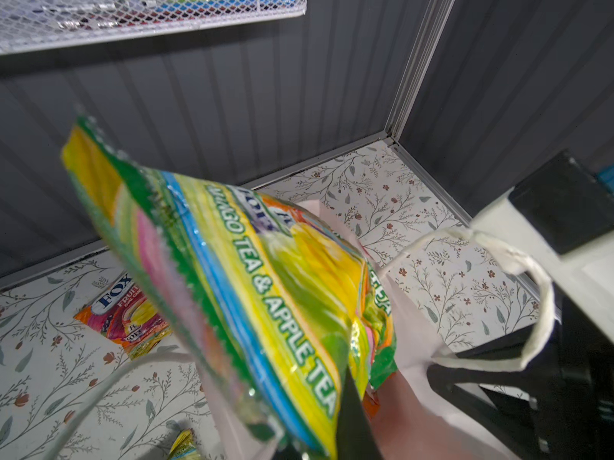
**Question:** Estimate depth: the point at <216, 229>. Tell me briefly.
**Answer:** 3.0 inches.

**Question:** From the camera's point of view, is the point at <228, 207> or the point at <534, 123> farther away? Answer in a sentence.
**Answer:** The farther one is the point at <534, 123>.

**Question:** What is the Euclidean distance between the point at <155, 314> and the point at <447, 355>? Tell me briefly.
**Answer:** 16.7 inches

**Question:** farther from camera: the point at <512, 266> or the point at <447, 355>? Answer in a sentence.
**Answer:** It's the point at <447, 355>.

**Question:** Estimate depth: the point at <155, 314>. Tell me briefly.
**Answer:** Approximately 16.7 inches.

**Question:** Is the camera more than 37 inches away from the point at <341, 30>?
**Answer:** No

